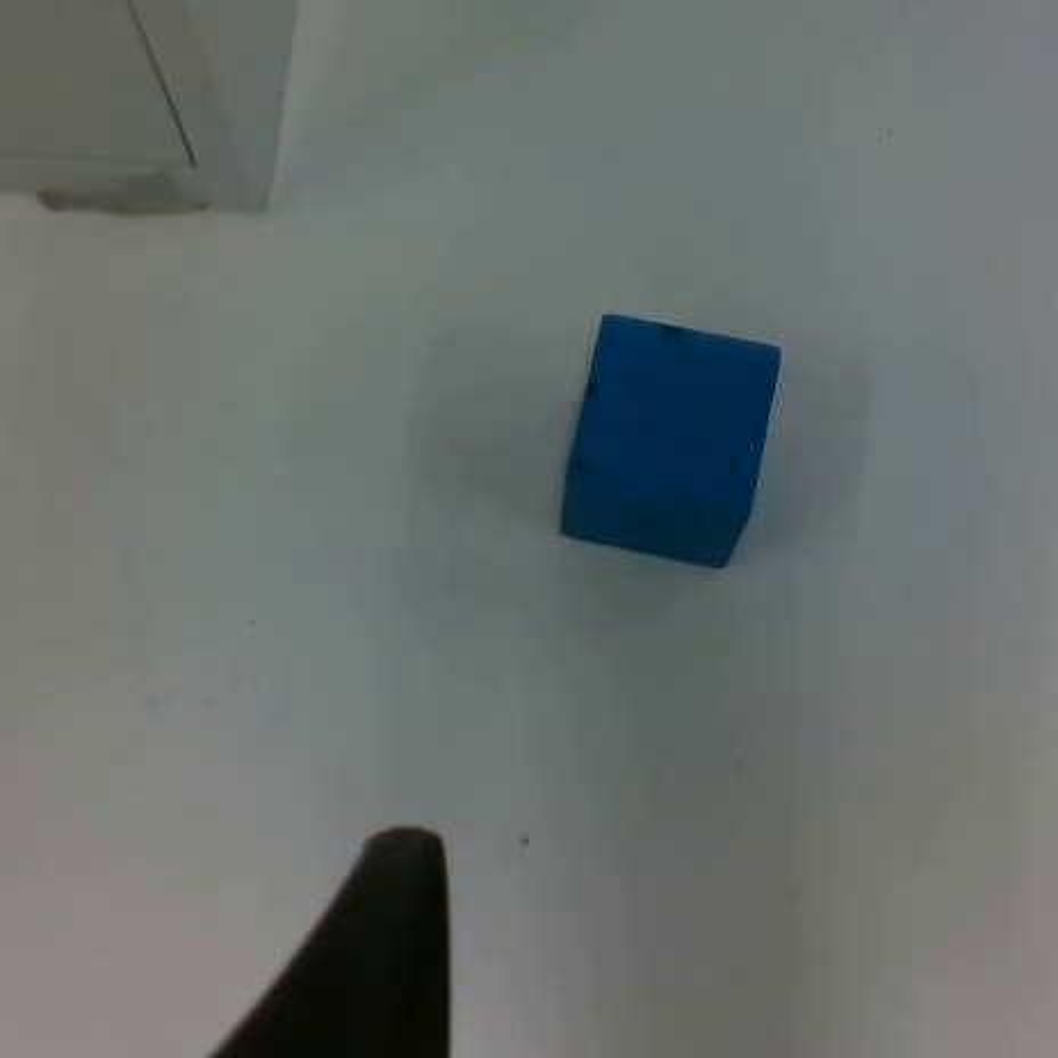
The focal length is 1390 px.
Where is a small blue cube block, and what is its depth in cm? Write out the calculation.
Pixel: (676, 407)
Edges: (647, 552), (690, 330)
Apparent span = sqrt((690 - 647)^2 + (552 - 330)^2) = 226 px
Actual span: about 6.6 cm
Depth = focal length * actual span / apparent span = 1390 * 6.6 / 226 = 40.6 cm
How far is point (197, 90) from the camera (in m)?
0.390
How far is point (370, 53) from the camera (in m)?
0.471
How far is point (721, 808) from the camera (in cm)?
38.6
